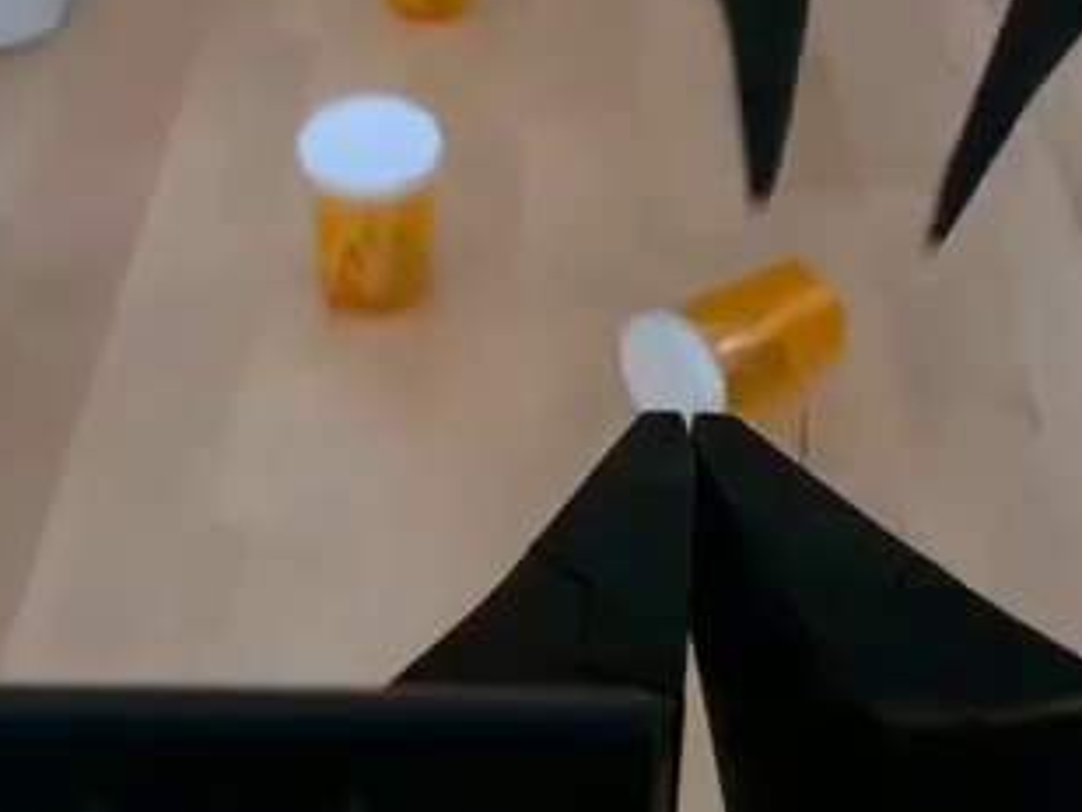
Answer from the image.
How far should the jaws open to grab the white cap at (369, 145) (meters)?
0.044 m
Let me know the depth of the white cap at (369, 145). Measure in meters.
0.366 m
